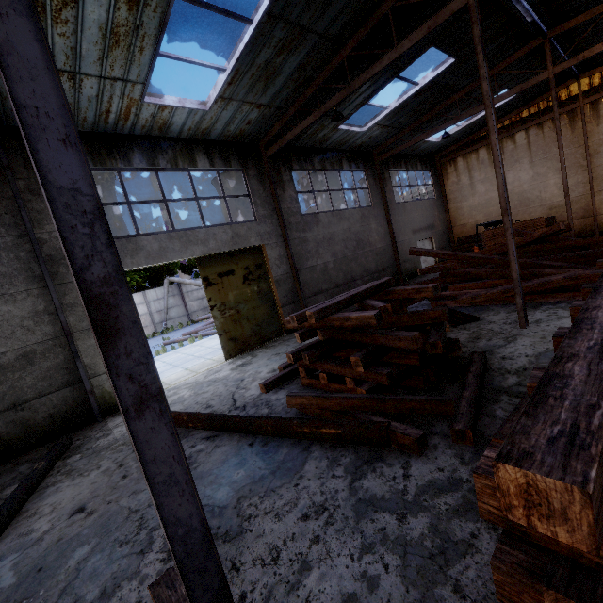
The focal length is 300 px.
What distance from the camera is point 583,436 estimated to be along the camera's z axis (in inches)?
41.6

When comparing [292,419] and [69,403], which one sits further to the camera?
[69,403]

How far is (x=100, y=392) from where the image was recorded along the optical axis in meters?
8.39

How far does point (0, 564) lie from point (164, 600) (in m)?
3.11

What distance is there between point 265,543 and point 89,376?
7365mm

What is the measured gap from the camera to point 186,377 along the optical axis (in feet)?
35.1

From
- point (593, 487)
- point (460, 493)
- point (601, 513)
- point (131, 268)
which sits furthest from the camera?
point (131, 268)

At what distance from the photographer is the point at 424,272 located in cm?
1184

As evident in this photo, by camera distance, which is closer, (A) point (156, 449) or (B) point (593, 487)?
(B) point (593, 487)

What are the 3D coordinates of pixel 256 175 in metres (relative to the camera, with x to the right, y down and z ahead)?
(-1.81, -5.07, 12.16)

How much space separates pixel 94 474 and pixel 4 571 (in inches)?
70.0

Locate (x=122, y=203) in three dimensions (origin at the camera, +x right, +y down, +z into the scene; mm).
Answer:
(-5385, -2970, 9094)

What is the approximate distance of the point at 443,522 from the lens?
9.90 ft

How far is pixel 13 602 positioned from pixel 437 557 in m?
4.60

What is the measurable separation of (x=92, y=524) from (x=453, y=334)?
8256mm

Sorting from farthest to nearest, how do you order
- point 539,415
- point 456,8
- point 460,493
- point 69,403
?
point 69,403 > point 456,8 > point 460,493 > point 539,415

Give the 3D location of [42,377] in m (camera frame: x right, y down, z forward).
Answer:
(-6.56, 1.92, 7.64)

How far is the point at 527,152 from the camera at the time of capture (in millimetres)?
18672

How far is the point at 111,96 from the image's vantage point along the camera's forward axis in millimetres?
7676

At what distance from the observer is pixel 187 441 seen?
19.5ft

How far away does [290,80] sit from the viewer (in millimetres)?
9250

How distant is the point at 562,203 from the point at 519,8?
13221 mm

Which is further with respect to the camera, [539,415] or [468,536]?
[468,536]
